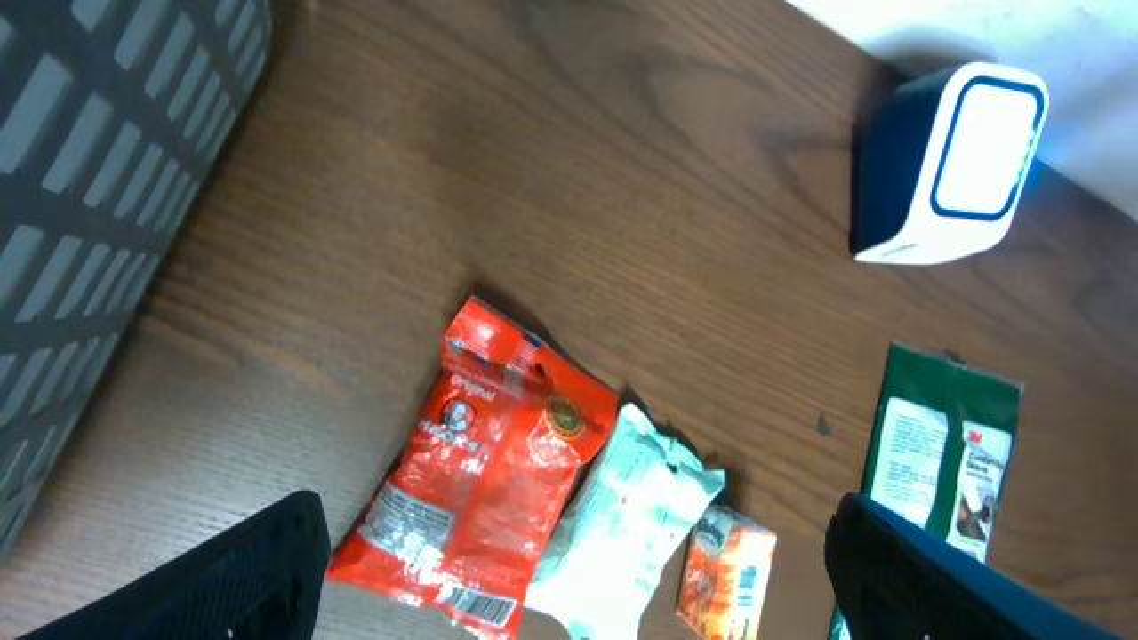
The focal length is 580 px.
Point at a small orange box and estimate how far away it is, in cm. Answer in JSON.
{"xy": [733, 543], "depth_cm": 33.5}
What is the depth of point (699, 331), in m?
0.383
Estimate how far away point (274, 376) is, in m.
0.304
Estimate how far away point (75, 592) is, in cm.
27.7
